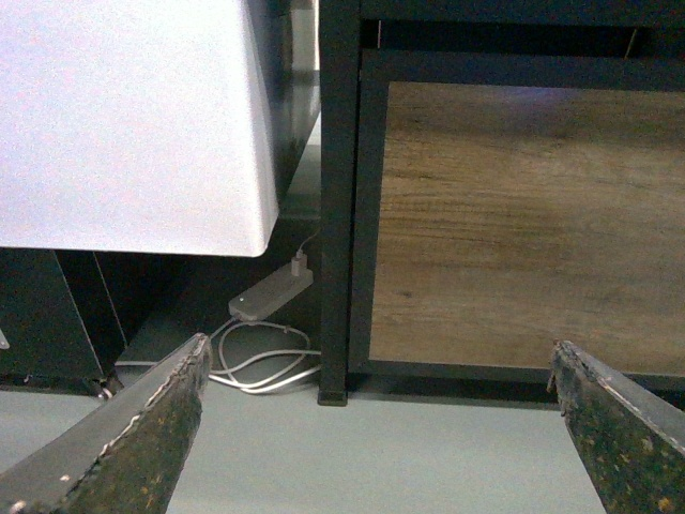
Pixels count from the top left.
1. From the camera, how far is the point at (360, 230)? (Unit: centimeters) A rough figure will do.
51 cm.
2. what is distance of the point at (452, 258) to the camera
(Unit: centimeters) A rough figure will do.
52 cm.
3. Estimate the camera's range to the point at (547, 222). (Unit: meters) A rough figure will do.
0.49 m.
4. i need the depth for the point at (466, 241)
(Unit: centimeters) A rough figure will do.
51 cm.
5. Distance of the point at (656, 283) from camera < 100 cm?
Yes.
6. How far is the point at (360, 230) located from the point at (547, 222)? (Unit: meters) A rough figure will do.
0.22 m.
